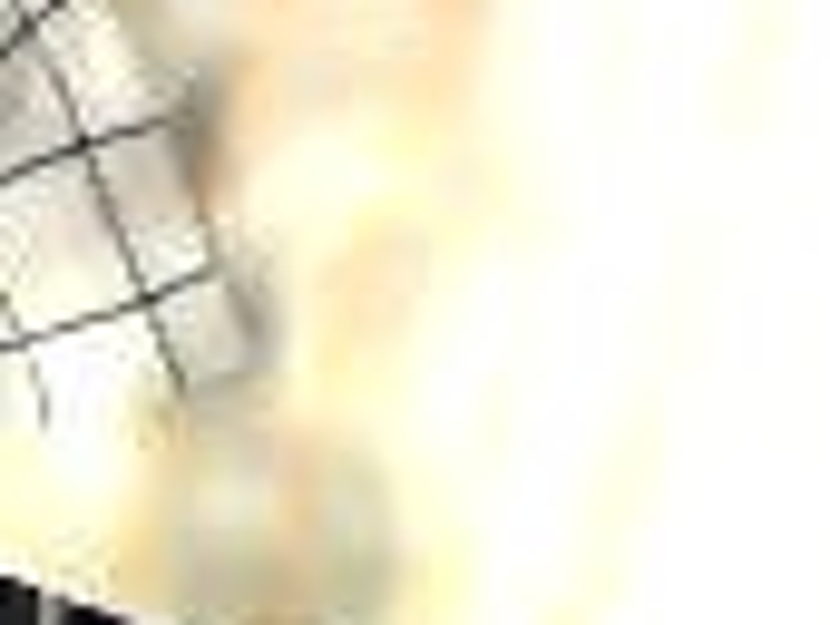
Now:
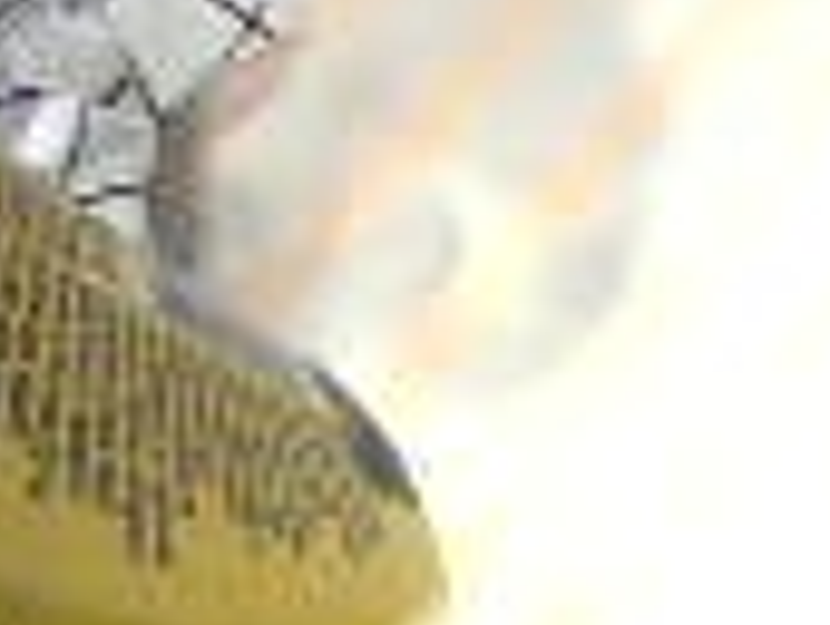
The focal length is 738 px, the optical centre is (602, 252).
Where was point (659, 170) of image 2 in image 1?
out of view
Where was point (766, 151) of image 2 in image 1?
out of view
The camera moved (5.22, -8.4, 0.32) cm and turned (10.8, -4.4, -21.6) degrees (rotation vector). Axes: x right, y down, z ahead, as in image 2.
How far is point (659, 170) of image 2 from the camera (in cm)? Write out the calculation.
Match in image 1: out of view, so can't triangulate
Estimated depth ≈ 32.1 cm
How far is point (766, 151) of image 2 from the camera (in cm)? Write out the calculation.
Match in image 1: out of view, so can't triangulate
Estimated depth ≈ 33.1 cm
